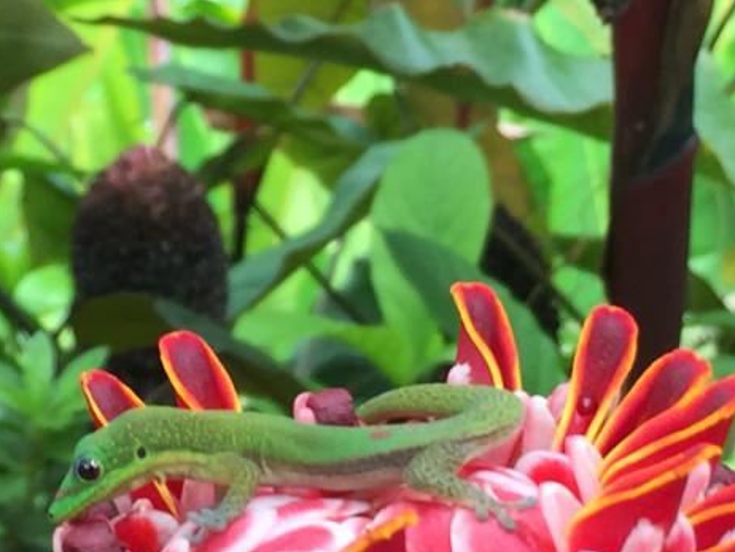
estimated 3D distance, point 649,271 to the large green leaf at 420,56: 184 mm
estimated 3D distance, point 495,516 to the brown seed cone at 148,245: 426 mm
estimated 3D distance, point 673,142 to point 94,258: 298 mm
